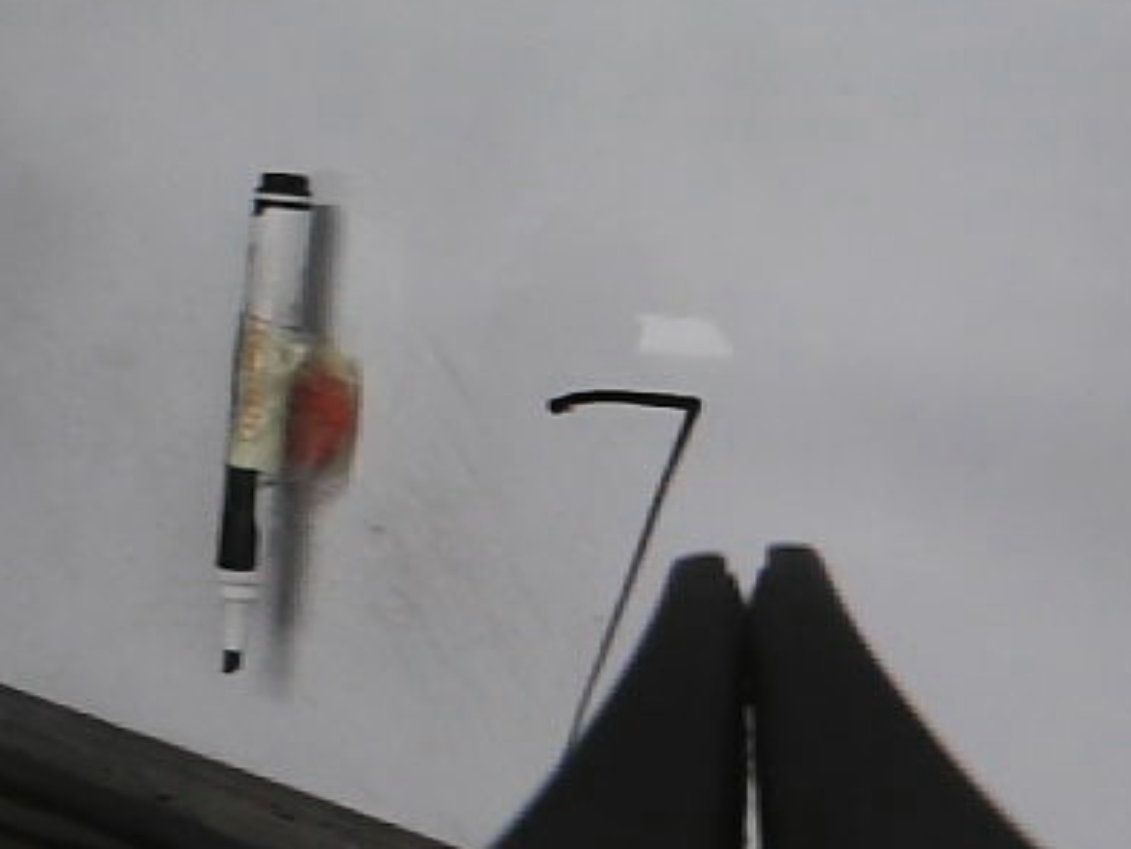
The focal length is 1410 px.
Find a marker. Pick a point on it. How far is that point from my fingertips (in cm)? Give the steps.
Where the fingertips would meet: pixel (752, 657), depth ≈ 11.7 cm
Marker: pixel (275, 345), depth ≈ 38.6 cm
Forward = object depth - fingertip depth = 38.6 - 11.7 = 26.9 cm
Right of the fingertips ≈ -12.8 cm
Down from the fingertips ≈ -1.2 cm
Distance = sqrt(forward^2 + right^2 + down^2) = sqrt(26.9^2 + (-12.8)^2 + (-1.2)^2) = 29.8 cm
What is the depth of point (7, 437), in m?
0.477
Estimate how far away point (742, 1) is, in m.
0.344
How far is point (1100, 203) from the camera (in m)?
0.301
